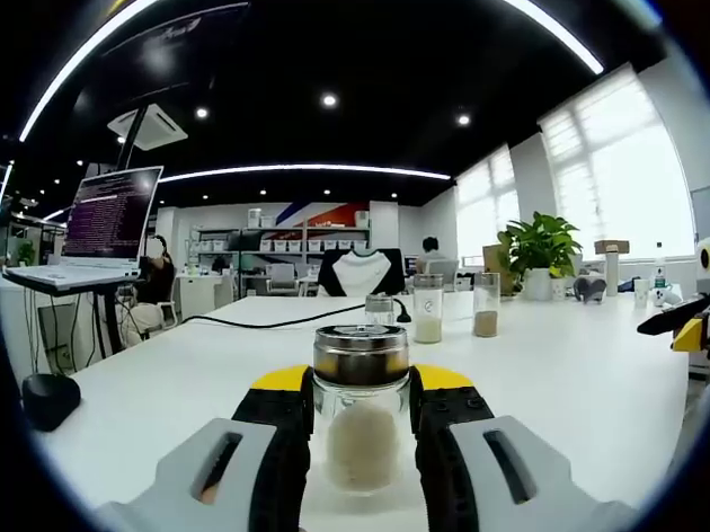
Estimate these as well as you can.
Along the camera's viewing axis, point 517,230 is 2.6 feet out.
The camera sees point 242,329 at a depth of 1.5 feet.
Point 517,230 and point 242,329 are 3.3 feet apart.
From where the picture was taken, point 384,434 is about 0.3 feet away.
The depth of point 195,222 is 16.3 feet.
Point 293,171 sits 14.5 feet from the camera.
